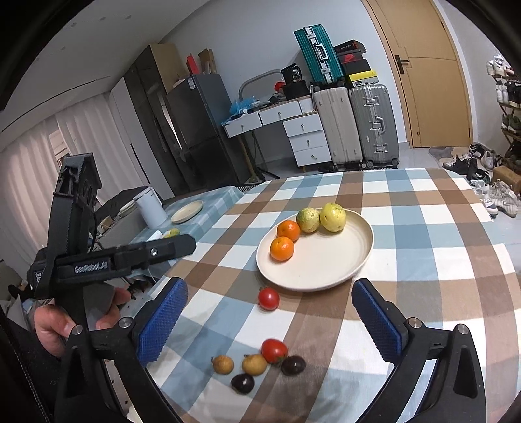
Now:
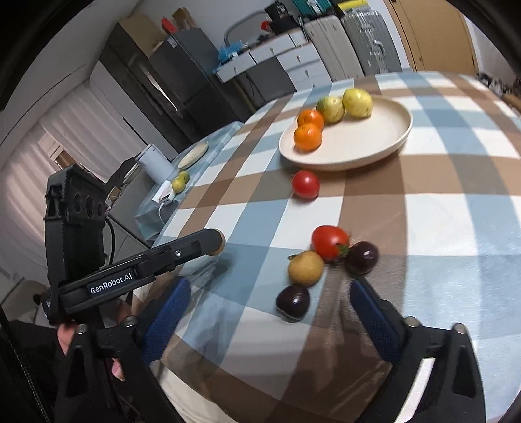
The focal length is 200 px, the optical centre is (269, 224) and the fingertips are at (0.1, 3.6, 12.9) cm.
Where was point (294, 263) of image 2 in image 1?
[246, 361]
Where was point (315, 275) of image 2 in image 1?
[260, 371]
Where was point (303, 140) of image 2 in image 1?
[277, 252]
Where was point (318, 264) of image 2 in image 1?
[263, 364]
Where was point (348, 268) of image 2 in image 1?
[282, 370]
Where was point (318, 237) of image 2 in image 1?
[266, 347]
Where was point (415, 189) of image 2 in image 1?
[353, 317]
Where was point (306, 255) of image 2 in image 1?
[256, 357]
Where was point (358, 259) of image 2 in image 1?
[289, 368]
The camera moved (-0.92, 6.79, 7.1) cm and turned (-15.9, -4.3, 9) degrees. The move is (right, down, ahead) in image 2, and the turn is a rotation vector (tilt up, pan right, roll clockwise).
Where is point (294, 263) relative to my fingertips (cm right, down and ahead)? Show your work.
In image 1: (246, 361)
Lens distortion: too large to triangulate
Estimated depth ≈ 15.1 cm
Right of the camera = (x − centre x) × depth ÷ focal length = (294 − 269) × 15.1 ÷ 200 = 1.9 cm
Down from the camera = (y − centre y) × depth ÷ focal length = (263 − 224) × 15.1 ÷ 200 = 2.9 cm
From the fingertips = (right, down, depth) − fingertips = (1.9, 2.9, 15.1) − (0.1, 3.6, 12.9) = (1.8, -0.7, 2.2) cm
Between the fingers? no
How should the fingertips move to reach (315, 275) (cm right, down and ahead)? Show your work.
In image 1: (260, 371)
Lens distortion: large, but it has little effect on this depth
Without the rotation = (260, 371) rotated by (15.9, 4.3, -9) degrees = (291, 297)
Disparity in x = 291 − 315 = -24 px
Pixels from centre = 291 − 269 = 22 px
Depth = (focal length × move right − pixels from centre × move ahead) ÷ disparity = (200 × (-0.92) − 22 × 7.1) ÷ (-24) = (-184 − 156.2) ÷ (-24) = -340.2 ÷ (-24) = 14.2 cm
Right of the camera ≈ 3.4 cm
Down from the camera ≈ 3.7 cm
From the fingertips = (right, down, depth) − fingertips = (3.4, 3.7, 14.2) − (0.1, 3.6, 12.9) = (3.3, 0.1, 1.3) cm
Between the fingers? maybe
